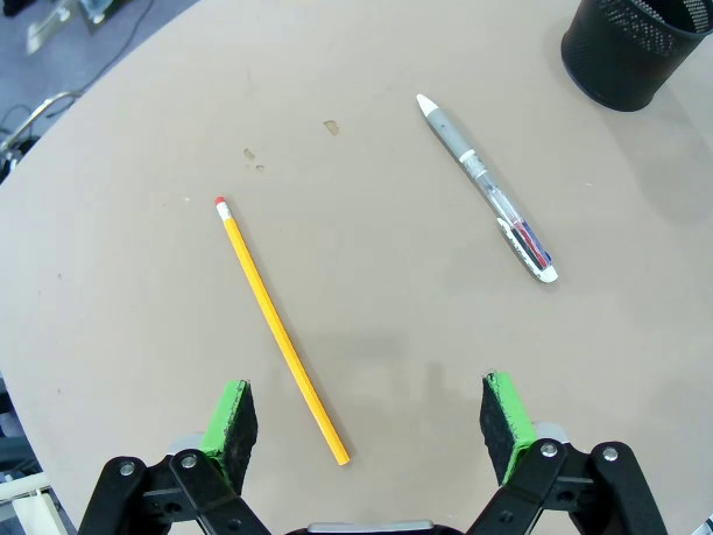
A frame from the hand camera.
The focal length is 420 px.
From the camera, how far is point (646, 76)? Tell me briefly. Point (646, 76) sits about 0.198 m away.
From the camera, how far is point (647, 504)? Tell me briefly. Point (647, 504) sits about 0.066 m away.
From the camera, how far is point (106, 310)? Tell me briefly. Point (106, 310) sits about 0.275 m away.
From the camera, how far is point (512, 181)? Tell me briefly. Point (512, 181) sits about 0.247 m away.
